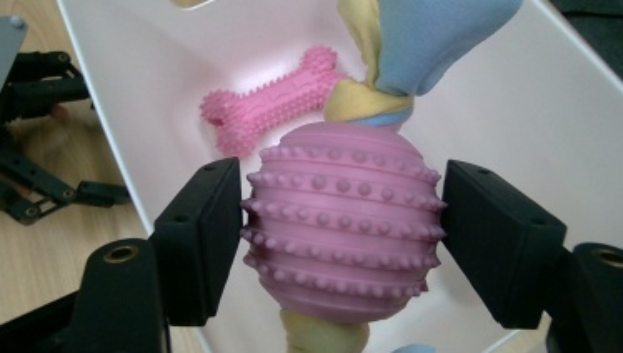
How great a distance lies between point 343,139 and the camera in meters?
0.082

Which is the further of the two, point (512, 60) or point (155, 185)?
point (512, 60)

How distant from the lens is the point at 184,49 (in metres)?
0.250

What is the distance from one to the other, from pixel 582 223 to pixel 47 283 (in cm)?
33.8

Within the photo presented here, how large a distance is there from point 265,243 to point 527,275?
2.06 inches

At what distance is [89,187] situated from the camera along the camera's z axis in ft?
0.797

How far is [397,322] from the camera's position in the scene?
0.243 meters

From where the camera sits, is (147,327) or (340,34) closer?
(147,327)

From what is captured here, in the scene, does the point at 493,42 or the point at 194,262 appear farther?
the point at 493,42

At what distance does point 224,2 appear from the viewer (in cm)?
23.8

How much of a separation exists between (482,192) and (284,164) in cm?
4.5

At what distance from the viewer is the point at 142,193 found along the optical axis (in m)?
0.133

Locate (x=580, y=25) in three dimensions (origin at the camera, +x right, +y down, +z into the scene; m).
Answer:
(0.851, -0.477, 1.127)

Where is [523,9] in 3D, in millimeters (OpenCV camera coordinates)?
(95, -75, 159)

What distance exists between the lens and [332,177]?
7.5 centimetres

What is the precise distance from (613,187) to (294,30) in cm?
23.5

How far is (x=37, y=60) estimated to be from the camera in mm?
242

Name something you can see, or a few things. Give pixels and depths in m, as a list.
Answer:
- pink bone (272, 112): 0.271 m
- pink studded ball toy (343, 227): 0.072 m
